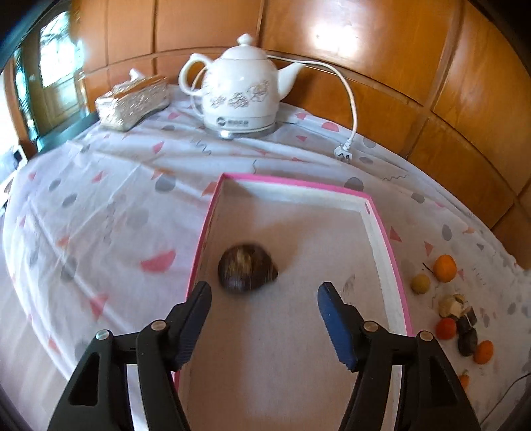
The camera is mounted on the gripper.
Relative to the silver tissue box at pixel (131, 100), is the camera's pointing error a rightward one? yes
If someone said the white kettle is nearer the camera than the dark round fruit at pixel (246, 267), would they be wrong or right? wrong
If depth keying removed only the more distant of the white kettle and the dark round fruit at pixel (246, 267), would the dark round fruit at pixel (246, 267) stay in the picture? yes
